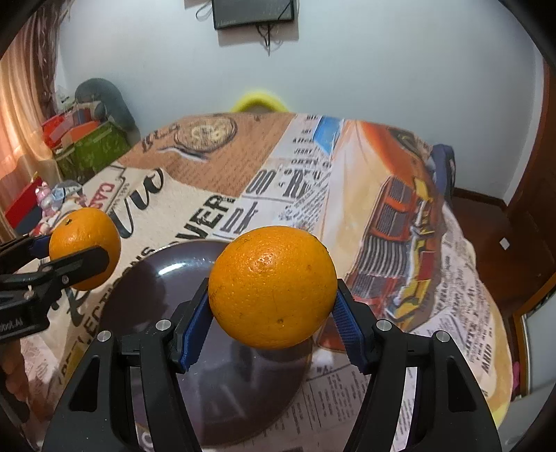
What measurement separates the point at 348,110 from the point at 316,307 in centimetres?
117.8

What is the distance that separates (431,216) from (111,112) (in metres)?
1.65

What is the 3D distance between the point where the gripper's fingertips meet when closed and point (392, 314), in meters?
0.12

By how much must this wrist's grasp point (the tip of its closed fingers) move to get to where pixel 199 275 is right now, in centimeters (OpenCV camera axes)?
(-7.1, 0.7, 6.7)

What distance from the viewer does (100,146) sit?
98.3 centimetres

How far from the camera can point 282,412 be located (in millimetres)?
106

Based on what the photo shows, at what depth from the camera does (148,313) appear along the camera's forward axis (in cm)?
17.1

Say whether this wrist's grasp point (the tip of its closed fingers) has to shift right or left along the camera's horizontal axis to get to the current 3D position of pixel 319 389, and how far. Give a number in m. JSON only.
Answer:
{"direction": "right", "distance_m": 0.035}

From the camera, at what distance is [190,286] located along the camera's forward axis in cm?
19.0

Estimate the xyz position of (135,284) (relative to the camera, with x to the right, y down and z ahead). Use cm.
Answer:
(-13.8, 5.5, 18.2)

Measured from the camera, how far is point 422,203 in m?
0.26

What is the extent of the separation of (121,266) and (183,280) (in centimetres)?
10.3

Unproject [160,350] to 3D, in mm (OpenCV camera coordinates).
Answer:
(-38, 42, 58)

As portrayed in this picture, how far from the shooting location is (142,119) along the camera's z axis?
1124 millimetres

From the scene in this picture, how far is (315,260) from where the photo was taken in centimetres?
9.3

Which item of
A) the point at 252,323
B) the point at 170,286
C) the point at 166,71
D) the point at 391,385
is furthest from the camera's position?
the point at 166,71

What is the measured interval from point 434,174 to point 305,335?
0.59 m

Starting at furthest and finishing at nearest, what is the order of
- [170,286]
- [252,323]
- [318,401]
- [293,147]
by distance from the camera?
1. [293,147]
2. [170,286]
3. [318,401]
4. [252,323]

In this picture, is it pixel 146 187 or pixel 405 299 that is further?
pixel 146 187

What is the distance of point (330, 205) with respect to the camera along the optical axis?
0.828ft

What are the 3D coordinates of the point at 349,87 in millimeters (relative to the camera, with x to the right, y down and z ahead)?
(398, -737, 880)

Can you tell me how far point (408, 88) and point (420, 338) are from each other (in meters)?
1.27

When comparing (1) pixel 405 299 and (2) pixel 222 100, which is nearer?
(1) pixel 405 299

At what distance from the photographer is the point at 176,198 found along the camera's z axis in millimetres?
303

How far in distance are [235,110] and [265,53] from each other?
36.9 centimetres

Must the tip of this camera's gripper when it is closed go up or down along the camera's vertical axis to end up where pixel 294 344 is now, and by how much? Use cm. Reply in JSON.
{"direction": "down", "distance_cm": 2.0}
